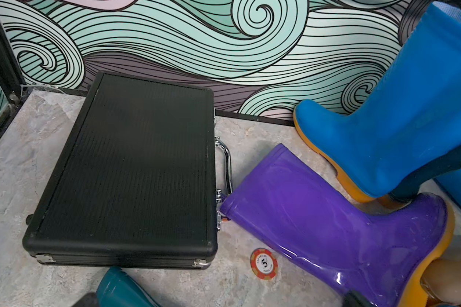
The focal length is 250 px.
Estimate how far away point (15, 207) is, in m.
0.32
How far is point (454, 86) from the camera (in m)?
0.30
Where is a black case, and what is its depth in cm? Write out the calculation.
Pixel: (126, 211)
Edge pixels: (55, 167), (215, 175)
Size in pixels = √((215 - 55)² + (175 - 167)²) = 160 px
Actual size ≈ 19.8 cm
Distance from the camera = focal length × actual size / size in pixels = 250 × 19.8 / 160 = 30.9 cm
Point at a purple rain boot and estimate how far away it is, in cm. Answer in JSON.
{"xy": [371, 253], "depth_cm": 34.4}
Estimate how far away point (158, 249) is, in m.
0.28
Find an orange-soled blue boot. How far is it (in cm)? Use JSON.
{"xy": [459, 79], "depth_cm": 29.1}
